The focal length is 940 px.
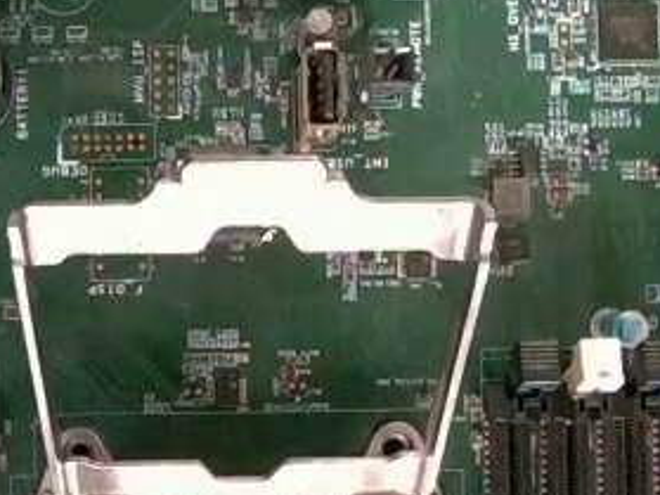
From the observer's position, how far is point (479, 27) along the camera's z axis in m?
0.179

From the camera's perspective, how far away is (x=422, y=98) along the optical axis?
17.6 cm

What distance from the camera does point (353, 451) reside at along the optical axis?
16.5 cm

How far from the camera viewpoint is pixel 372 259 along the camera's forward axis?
0.171 meters

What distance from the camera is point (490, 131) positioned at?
177 mm

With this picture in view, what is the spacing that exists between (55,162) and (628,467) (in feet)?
0.373

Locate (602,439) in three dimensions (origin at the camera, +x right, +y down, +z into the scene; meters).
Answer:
(0.046, 0.033, 0.167)

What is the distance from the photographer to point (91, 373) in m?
0.161

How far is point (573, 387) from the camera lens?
0.158 metres

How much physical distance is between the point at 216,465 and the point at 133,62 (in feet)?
0.241

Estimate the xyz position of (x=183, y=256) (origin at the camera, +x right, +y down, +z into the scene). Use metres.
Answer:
(-0.026, 0.002, 0.167)

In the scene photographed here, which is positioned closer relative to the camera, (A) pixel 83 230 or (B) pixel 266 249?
(A) pixel 83 230

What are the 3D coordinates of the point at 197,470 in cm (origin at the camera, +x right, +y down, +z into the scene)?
(-2.2, 3.7, 15.4)

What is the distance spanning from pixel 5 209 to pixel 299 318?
0.183 ft

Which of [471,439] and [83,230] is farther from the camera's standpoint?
[471,439]

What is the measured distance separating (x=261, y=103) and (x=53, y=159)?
39mm

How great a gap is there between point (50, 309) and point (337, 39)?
0.224 ft

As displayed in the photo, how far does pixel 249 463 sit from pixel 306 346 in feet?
0.075

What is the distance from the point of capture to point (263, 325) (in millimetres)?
166

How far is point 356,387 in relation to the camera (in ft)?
0.548

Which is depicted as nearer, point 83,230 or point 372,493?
point 83,230
